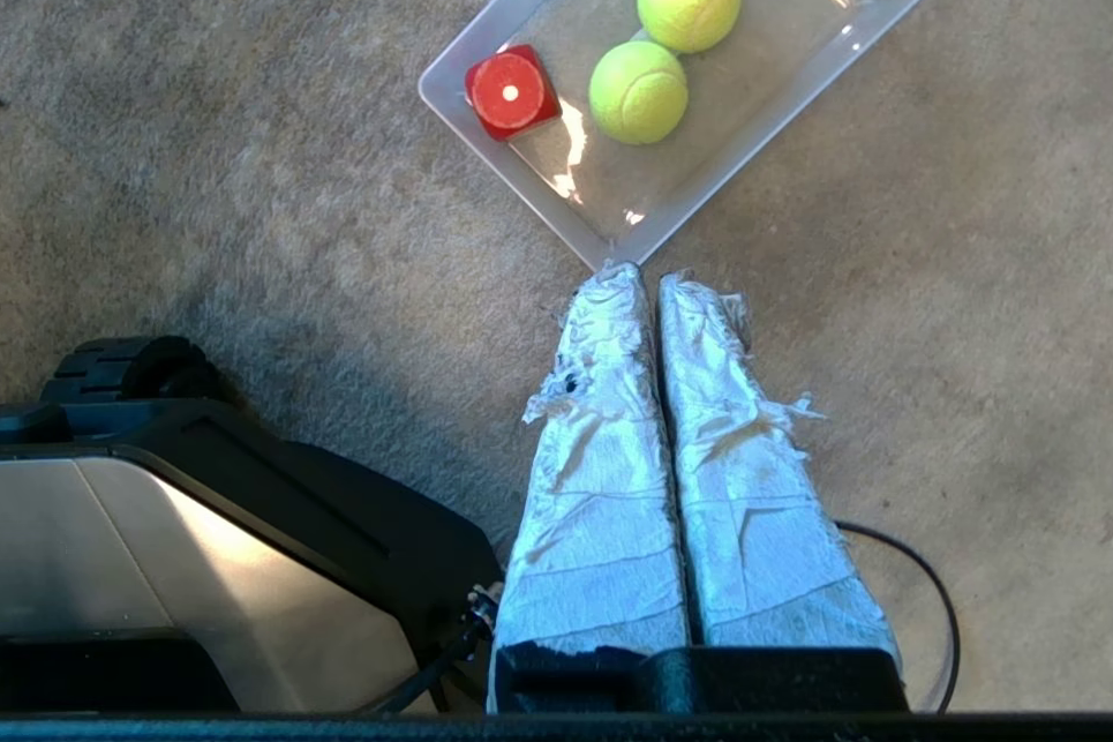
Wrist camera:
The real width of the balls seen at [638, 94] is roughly 6.1 cm.
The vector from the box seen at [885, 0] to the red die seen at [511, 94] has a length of 24.9 cm.
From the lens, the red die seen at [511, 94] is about 47.5 cm away.
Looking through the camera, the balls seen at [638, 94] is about 46.2 cm away.
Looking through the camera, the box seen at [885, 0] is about 48.0 cm away.
